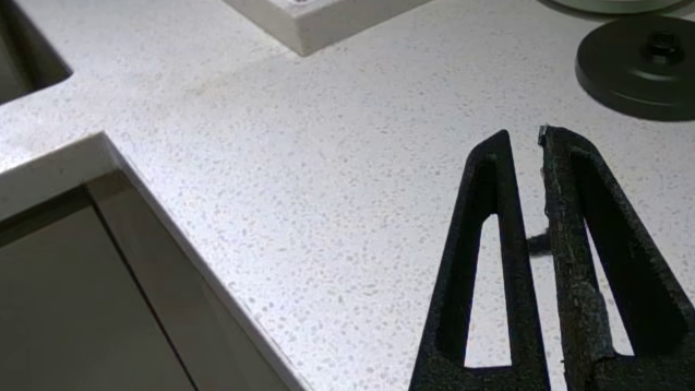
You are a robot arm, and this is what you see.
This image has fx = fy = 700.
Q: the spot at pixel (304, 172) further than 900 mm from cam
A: no
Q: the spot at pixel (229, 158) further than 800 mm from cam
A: no
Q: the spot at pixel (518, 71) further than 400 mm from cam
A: yes
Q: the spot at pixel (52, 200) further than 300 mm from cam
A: yes
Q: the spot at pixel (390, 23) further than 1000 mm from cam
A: no
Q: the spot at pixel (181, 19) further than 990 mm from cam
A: no
